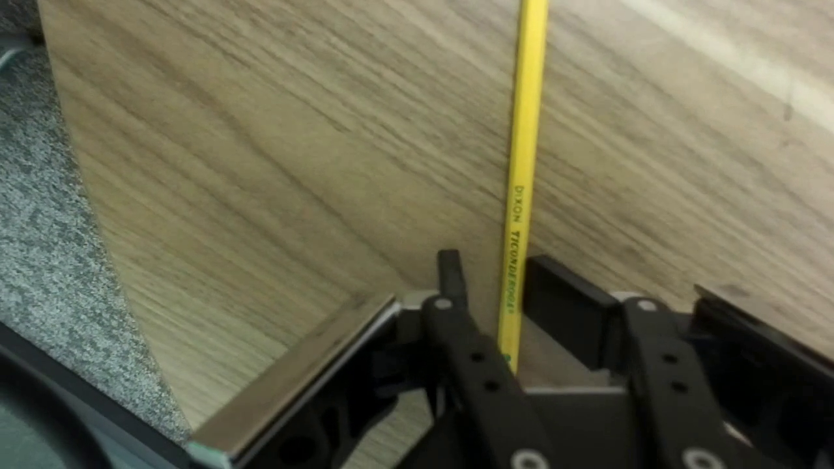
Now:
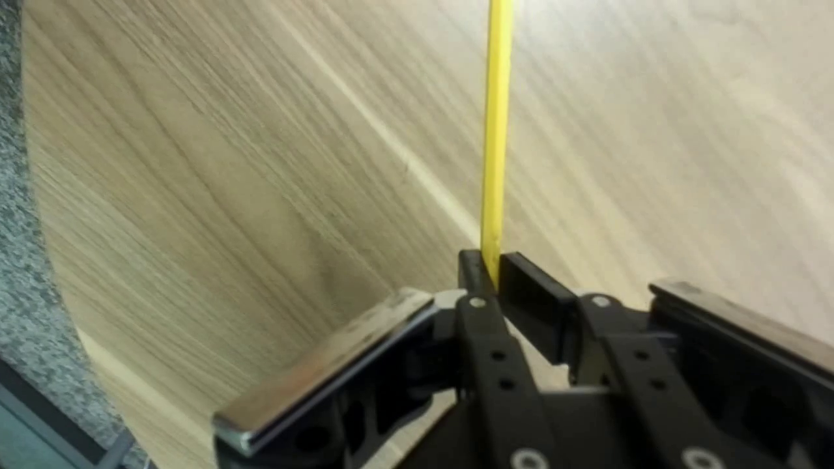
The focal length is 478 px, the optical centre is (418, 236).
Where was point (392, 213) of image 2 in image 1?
[761, 216]
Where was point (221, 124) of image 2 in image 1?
[382, 138]
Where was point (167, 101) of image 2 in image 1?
[285, 128]
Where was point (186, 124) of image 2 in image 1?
[324, 158]
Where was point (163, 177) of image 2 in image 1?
[308, 259]
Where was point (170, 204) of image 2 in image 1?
[329, 302]
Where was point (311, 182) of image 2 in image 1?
[570, 197]
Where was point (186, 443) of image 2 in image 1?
out of view
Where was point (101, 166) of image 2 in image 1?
[214, 267]
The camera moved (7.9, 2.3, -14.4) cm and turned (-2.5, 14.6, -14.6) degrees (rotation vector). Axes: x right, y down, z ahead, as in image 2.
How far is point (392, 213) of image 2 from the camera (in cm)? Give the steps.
In image 1: (761, 216)
Lens distortion: small
Without the rotation = (761, 216) rotated by (2.5, -14.6, 14.6) degrees = (600, 261)
Parallax in x = 600 - 392 = 208 px
Pixels from centre = 600 - 418 = 182 px
Depth = (focal length * move right - pixels from centre * move ahead) / parallax = (478 * 7.9 - 182 * (-14.4)) / 208 = (3776.2 - (-2620.8)) / 208 = 6397 / 208 = 30.8 cm
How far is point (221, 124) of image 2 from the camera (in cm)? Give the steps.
In image 1: (382, 138)
Lens distortion: small
Without the rotation = (382, 138) rotated by (2.5, -14.6, 14.6) degrees = (286, 89)
Parallax in x = 286 - 221 = 65 px
Pixels from centre = 286 - 418 = -132 px
Depth = (focal length * move right - pixels from centre * move ahead) / parallax = (478 * 7.9 - (-132) * (-14.4)) / 65 = (3776.2 - 1900.8) / 65 = 1875.4 / 65 = 28.9 cm
